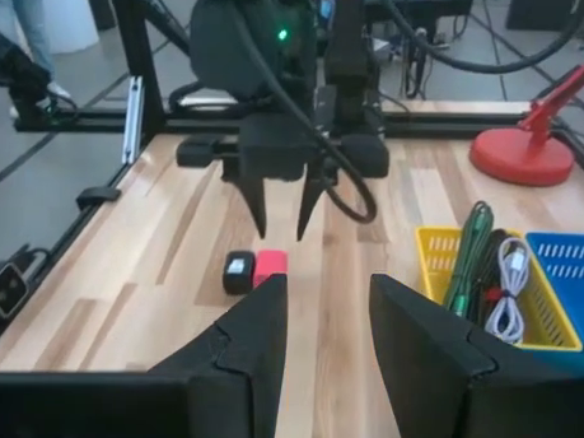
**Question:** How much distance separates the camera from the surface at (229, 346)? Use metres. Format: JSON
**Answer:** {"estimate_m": 0.067}

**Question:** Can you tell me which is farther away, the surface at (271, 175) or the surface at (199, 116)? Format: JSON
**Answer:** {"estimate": "surface at (199, 116)"}

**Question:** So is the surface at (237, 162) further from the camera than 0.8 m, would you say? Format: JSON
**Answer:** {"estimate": false}

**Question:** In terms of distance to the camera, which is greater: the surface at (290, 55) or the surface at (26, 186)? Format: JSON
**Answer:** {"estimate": "surface at (26, 186)"}

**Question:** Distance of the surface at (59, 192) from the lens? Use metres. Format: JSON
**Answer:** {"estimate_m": 2.153}

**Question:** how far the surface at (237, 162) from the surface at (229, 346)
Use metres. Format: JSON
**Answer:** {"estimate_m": 0.307}

